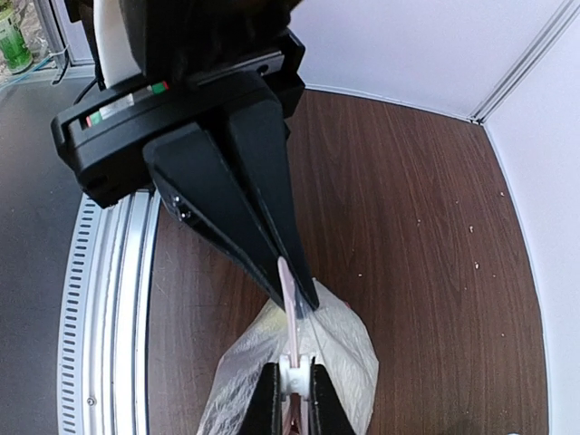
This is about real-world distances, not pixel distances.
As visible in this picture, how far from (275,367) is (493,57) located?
0.76 m

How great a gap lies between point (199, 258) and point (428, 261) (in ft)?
1.15

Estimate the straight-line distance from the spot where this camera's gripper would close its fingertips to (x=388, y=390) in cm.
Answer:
35.5

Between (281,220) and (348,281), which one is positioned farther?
(348,281)

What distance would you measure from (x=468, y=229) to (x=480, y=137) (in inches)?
11.40

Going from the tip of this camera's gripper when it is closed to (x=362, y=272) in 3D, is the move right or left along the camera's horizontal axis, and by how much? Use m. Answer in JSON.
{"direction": "right", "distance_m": 0.096}

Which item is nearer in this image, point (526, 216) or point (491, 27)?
point (491, 27)

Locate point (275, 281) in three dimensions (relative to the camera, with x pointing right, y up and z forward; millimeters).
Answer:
(-6, -22, 103)

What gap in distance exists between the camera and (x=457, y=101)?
2.192ft

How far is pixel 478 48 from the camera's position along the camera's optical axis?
0.52m

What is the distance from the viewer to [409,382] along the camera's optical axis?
37.5 centimetres

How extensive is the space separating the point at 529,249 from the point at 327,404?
0.69m

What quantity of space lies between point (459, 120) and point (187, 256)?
0.66 m

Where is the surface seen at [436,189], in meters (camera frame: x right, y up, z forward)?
(0.265, 0.048, 0.533)

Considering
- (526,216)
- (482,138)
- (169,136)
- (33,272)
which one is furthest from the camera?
(482,138)

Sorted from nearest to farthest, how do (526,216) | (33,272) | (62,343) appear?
(62,343) → (33,272) → (526,216)

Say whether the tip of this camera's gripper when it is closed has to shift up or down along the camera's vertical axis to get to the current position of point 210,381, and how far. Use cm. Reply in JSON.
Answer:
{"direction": "down", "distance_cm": 14.8}

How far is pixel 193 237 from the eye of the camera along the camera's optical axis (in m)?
0.40

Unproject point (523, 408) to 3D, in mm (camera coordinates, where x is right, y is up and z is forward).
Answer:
(424, -357, 380)

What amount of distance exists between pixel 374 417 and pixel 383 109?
559mm

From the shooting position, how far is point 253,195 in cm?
10.2

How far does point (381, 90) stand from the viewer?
2.080ft

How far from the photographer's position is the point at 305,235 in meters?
0.44

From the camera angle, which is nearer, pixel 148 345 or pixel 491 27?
pixel 148 345

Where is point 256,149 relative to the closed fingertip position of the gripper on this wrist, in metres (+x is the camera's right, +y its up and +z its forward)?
(-0.014, 0.076, 0.006)

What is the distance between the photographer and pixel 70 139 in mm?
79

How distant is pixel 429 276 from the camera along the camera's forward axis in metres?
0.45
